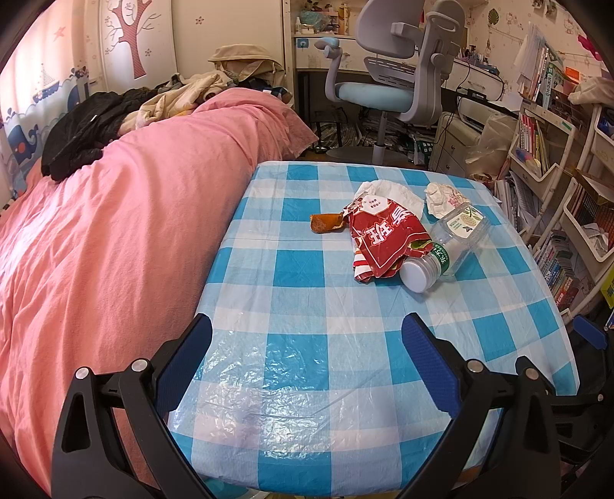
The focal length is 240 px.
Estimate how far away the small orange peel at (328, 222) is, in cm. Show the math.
Actual size ≈ 4.7 cm
Opposite edges: (310, 224), (345, 222)
Apparent size = √((345 - 310)² + (224 - 222)²) = 35 px
Depth = focal length · actual size / apparent size = 240 · 4.7 / 35 = 32.2 cm
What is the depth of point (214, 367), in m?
0.18
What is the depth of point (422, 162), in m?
1.34
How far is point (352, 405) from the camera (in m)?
0.16
